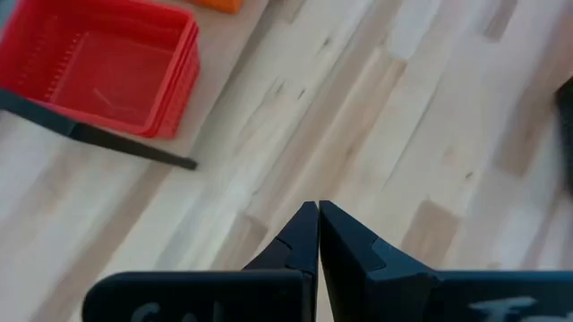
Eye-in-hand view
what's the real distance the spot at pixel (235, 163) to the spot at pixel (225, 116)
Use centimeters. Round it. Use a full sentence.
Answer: Measured point to point, the spot at pixel (235, 163) and the spot at pixel (225, 116) are 6 centimeters apart.
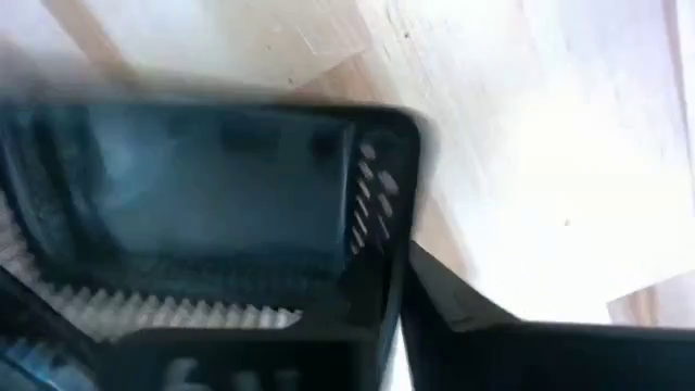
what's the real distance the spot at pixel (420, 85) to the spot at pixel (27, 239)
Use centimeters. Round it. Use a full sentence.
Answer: Measured point to point, the spot at pixel (420, 85) and the spot at pixel (27, 239) are 15 centimeters apart.
